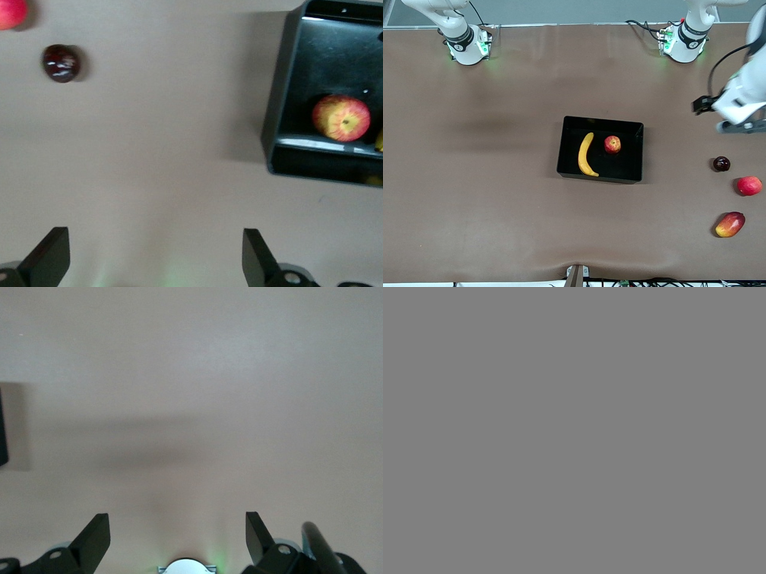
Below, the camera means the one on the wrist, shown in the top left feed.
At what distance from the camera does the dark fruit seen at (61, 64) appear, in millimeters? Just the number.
454
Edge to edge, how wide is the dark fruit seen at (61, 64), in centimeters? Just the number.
6
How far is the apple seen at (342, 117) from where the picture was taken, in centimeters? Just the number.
43
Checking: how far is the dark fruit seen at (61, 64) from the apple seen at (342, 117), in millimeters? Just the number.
429
